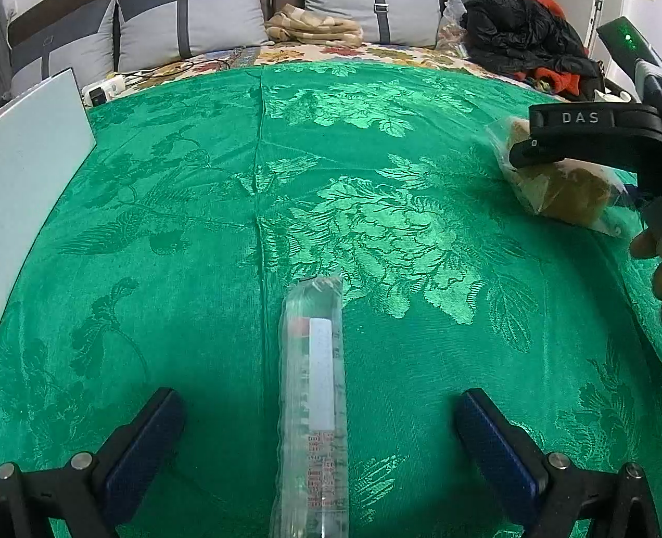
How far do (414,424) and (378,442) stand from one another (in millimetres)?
15

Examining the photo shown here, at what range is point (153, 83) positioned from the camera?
664 mm

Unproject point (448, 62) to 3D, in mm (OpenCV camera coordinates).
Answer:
(389, -686, 845)

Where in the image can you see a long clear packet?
(312, 441)

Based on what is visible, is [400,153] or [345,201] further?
[400,153]

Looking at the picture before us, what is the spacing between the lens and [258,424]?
0.101 m

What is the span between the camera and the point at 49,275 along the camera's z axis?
14.3cm

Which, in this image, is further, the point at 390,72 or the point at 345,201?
the point at 390,72

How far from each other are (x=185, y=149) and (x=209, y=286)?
0.154 metres

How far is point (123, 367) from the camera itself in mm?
111

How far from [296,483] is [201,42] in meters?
1.208

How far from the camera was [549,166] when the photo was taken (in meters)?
0.162

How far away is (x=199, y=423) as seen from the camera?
100 millimetres

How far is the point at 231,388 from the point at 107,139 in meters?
0.323

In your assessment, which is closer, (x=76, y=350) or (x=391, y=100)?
(x=76, y=350)

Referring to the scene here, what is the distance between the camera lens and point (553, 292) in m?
0.145

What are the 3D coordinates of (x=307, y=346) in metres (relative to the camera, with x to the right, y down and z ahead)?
(-0.008, 0.025, 0.103)

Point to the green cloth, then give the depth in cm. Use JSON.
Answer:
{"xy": [189, 232], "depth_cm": 16.4}

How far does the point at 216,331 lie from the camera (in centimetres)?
12.5
